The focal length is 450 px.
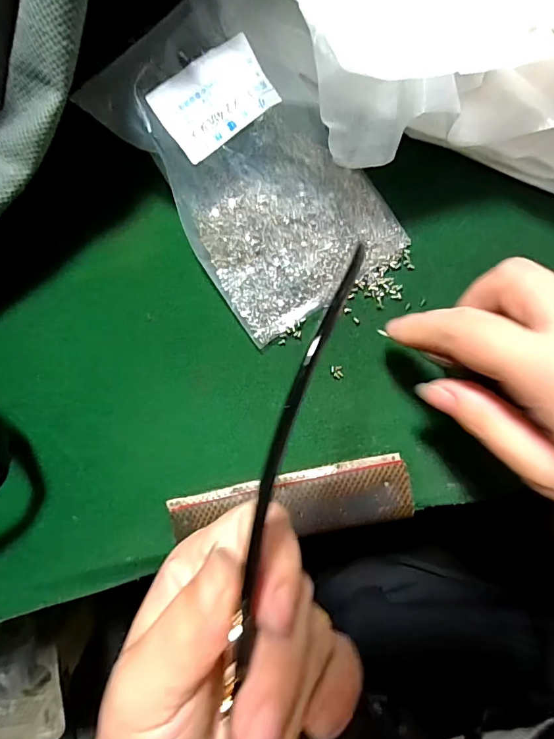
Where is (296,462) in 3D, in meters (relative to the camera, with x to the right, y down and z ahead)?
(0.010, 0.047, 0.223)

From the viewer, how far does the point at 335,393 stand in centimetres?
22.2

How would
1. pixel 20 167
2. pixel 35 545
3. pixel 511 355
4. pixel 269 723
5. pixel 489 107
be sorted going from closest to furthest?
pixel 269 723, pixel 511 355, pixel 20 167, pixel 489 107, pixel 35 545

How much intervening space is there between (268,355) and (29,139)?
130 millimetres

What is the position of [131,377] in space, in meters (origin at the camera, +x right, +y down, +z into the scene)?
(-0.072, 0.004, 0.221)

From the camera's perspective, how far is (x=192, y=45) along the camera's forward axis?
0.18 m

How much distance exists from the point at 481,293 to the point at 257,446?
12.3cm

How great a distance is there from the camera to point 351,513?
22.2 centimetres

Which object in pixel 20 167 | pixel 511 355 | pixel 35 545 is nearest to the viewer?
pixel 511 355

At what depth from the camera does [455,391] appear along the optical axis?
17.5cm

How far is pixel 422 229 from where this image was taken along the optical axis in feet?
0.72

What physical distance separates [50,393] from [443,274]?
202 millimetres

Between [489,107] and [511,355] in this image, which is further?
[489,107]

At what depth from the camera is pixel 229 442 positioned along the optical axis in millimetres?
224

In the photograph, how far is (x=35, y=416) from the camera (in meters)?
0.22

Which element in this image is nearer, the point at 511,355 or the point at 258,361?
the point at 511,355

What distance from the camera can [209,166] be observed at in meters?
0.20

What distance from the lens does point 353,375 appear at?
0.22 meters

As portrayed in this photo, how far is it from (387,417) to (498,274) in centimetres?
8.6

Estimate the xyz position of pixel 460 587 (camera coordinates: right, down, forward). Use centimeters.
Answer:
(13.6, 16.2, 33.0)

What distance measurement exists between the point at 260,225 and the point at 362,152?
5.7 cm
